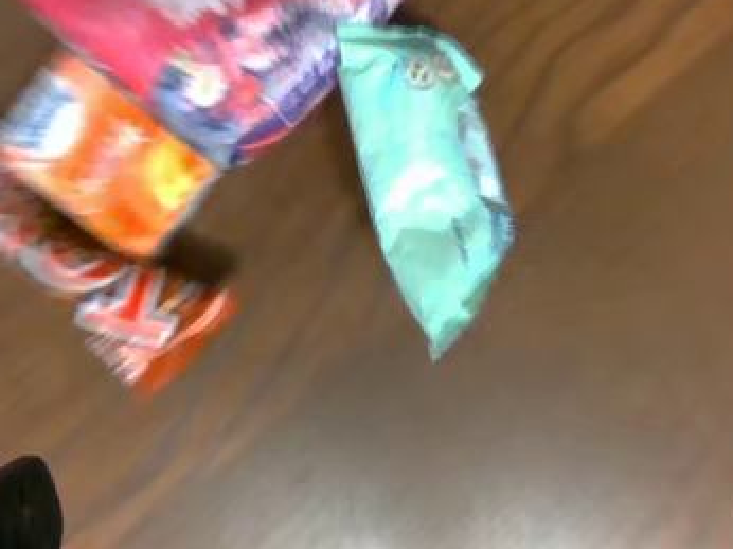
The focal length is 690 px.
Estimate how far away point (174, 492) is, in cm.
31.6
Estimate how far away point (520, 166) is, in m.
0.325
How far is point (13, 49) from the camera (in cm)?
30.8
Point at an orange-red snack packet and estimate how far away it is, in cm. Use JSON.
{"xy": [81, 145], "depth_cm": 28.0}
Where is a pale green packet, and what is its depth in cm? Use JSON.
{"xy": [412, 77], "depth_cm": 27.2}
